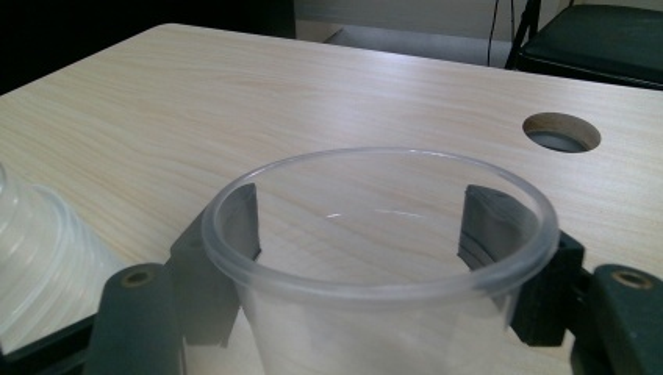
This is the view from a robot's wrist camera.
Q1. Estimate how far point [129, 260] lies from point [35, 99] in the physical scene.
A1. 30.7 centimetres

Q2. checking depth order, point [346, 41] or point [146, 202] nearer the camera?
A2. point [146, 202]

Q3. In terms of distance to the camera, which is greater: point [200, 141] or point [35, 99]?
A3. point [35, 99]

